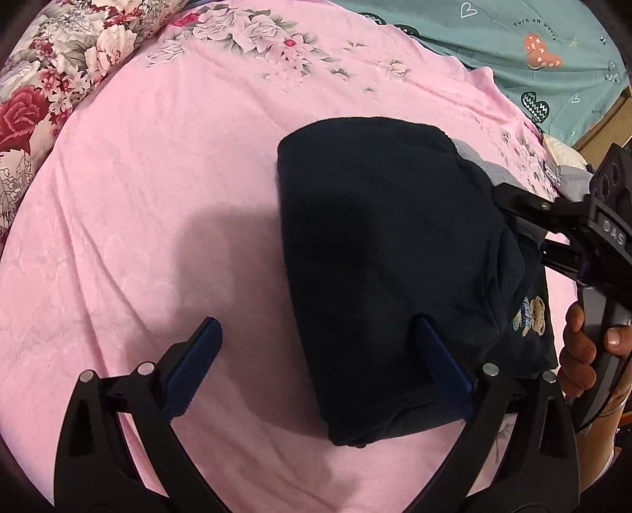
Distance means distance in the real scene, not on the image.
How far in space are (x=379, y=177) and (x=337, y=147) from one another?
2.7 cm

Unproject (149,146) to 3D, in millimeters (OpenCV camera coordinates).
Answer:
(-123, -78, 138)

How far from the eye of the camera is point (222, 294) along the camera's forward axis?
121mm

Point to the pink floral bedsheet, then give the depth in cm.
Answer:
(150, 189), 12.8 cm

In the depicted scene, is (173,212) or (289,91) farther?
(289,91)

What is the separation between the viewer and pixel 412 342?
0.10m

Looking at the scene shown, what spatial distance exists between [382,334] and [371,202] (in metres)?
0.06

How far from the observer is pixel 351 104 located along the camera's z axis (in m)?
0.21

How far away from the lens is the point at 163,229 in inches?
4.86

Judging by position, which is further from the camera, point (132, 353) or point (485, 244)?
point (485, 244)

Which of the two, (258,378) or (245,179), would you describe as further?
(245,179)

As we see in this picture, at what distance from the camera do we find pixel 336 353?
9.6 centimetres

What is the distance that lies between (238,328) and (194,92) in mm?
202

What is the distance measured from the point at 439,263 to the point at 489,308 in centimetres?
4.1

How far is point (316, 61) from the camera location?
0.22m

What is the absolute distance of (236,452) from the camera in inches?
3.27

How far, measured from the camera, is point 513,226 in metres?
0.12

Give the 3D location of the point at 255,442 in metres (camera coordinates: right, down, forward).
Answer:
(-0.029, 0.093, 0.088)
